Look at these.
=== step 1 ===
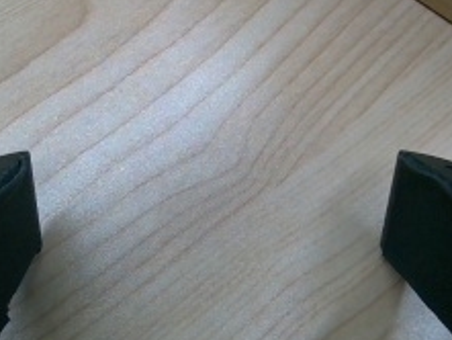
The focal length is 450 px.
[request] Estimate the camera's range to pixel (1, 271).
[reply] About 2.8 inches
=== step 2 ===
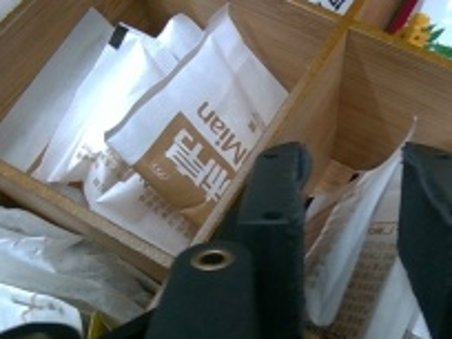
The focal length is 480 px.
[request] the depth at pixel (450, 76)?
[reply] About 4.2 inches
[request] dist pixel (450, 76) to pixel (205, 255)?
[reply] About 3.0 inches
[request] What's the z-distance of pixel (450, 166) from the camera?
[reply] About 3.2 inches
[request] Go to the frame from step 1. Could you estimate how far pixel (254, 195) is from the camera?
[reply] About 4.2 inches
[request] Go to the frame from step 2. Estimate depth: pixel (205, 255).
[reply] About 2.6 inches
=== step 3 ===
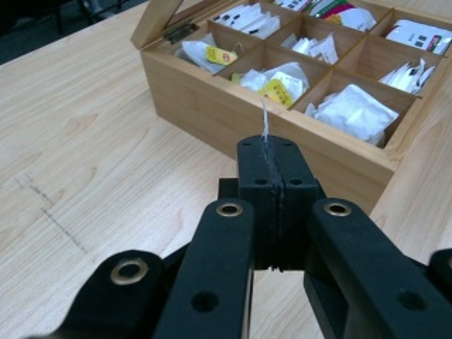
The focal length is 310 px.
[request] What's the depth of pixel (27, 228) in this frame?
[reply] About 9.9 inches
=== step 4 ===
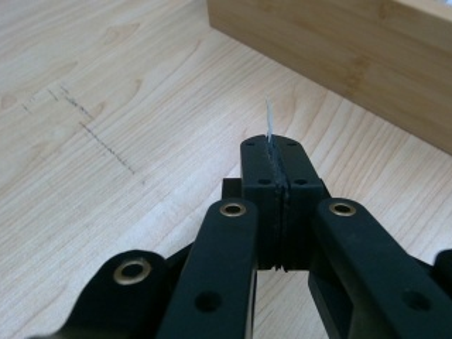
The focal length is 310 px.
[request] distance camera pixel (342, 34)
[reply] About 7.2 inches
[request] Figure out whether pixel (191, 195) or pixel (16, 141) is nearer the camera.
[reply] Pixel (191, 195)
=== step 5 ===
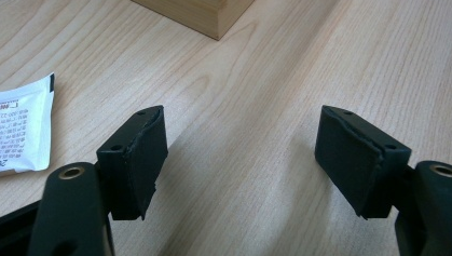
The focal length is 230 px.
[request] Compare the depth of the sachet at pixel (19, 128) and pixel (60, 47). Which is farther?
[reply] Pixel (60, 47)
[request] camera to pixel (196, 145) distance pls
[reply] About 4.2 inches
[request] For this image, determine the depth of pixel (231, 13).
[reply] About 5.1 inches
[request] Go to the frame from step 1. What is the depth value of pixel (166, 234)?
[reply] About 3.9 inches
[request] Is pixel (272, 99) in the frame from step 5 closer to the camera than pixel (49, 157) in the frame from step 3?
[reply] Yes
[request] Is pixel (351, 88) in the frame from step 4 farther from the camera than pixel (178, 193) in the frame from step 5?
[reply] Yes
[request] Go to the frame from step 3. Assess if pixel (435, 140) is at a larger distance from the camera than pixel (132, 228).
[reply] Yes
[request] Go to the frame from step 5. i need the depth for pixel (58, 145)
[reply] About 4.1 inches
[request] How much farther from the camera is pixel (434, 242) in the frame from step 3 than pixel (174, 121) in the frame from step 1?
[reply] 4.3 inches
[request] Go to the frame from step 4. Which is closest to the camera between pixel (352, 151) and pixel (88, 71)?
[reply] Pixel (352, 151)
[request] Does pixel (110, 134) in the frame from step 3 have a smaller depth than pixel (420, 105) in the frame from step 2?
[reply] No
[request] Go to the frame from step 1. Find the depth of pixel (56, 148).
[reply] About 4.2 inches
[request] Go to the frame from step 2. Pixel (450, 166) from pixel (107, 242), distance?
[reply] About 2.7 inches
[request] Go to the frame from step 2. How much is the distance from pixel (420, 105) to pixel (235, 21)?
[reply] About 2.2 inches
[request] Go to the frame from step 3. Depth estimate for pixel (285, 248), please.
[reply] About 3.4 inches
